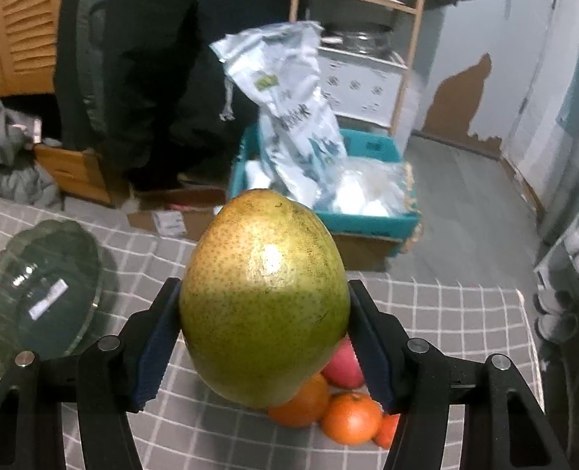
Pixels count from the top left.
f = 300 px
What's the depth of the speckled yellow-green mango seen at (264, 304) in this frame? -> 8.4 cm.
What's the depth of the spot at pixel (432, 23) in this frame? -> 73.4 cm.
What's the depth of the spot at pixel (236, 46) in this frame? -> 41.6 cm.
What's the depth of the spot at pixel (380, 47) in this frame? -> 66.2 cm.
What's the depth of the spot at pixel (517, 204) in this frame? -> 125.2 cm.
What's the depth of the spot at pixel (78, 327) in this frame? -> 30.1 cm.
